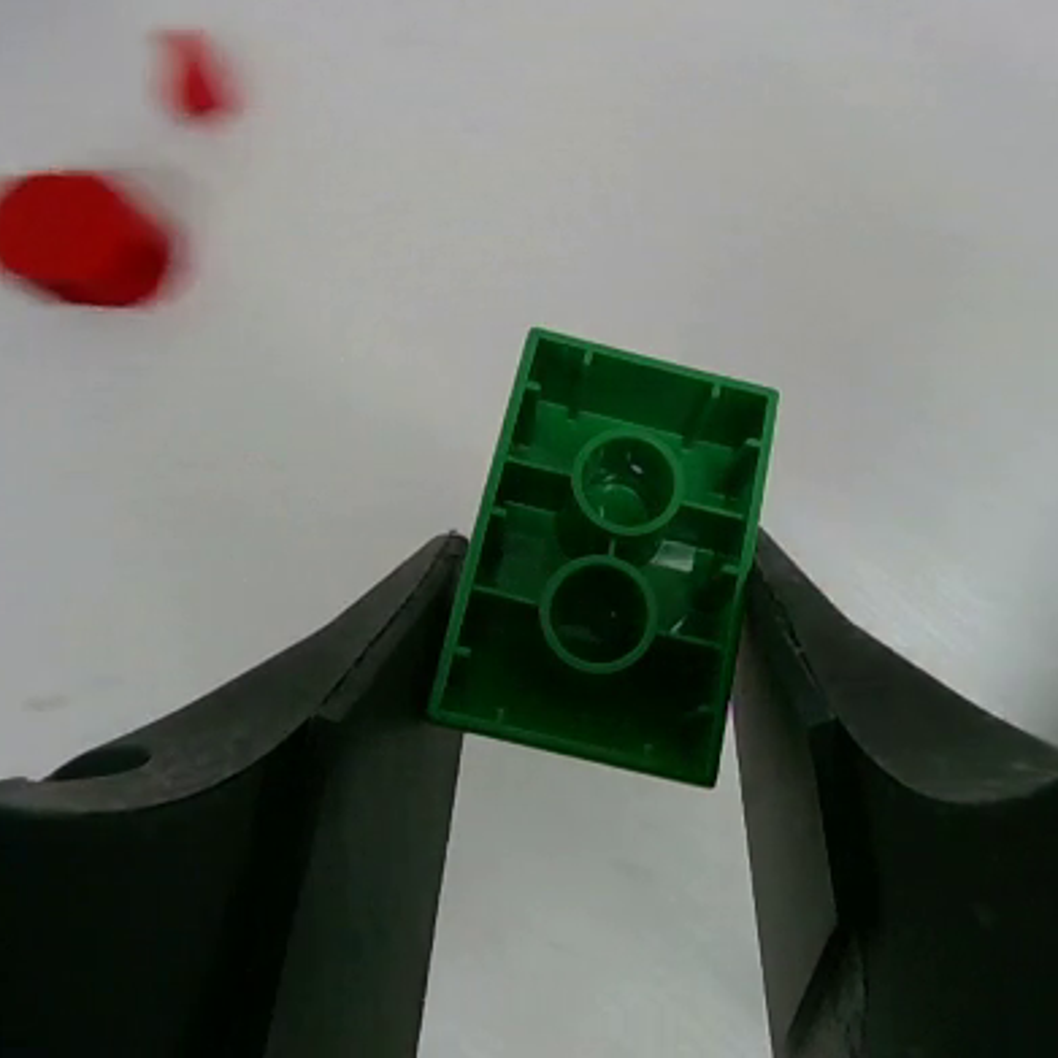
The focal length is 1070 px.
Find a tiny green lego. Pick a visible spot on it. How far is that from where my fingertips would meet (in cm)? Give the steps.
Where the fingertips would meet: pixel (601, 554), depth: about 14.9 cm
Tiny green lego: pixel (593, 626), depth: about 12.3 cm
Forward = object depth - fingertip depth = 12.3 - 14.9 = -2.6 cm
Right of the fingertips: about 0.0 cm
Down from the fingertips: about 0.5 cm
Distance = sqrt(forward^2 + right^2 + down^2) = sqrt((-2.6)^2 + 0.0^2 + 0.5^2) = 2.6 cm
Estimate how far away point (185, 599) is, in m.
0.361
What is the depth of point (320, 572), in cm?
35.9
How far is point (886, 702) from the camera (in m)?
0.085
